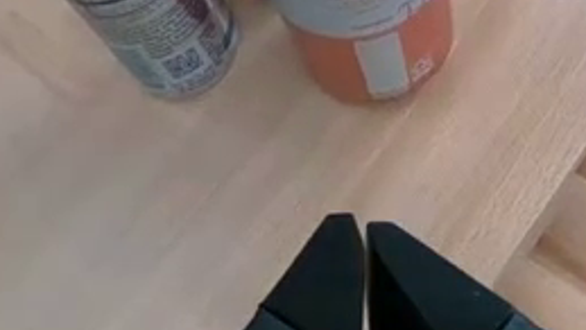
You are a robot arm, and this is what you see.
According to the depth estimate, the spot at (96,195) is 0.319 m from the camera.
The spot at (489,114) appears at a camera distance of 0.288 m.
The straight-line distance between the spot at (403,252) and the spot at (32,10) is 0.395 m.
